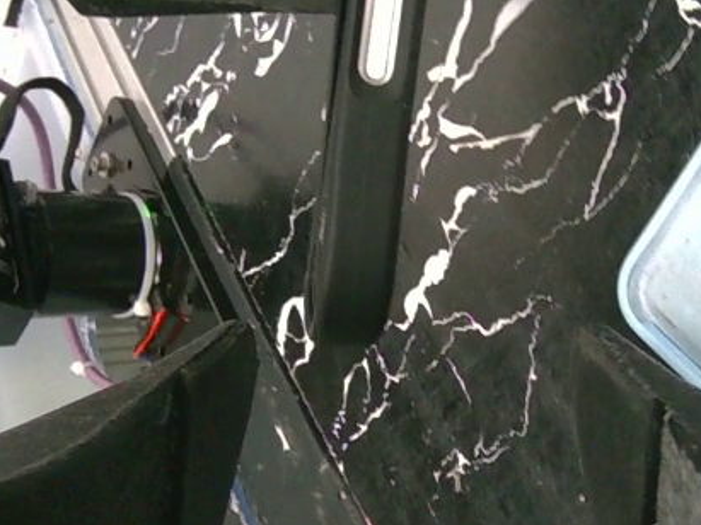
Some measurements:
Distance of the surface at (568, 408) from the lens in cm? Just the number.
20.6
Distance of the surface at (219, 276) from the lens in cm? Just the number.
36.2
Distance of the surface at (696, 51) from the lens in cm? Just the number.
17.7
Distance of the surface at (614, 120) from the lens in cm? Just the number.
19.5
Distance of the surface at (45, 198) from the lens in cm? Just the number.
36.4
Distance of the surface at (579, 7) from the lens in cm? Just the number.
20.4
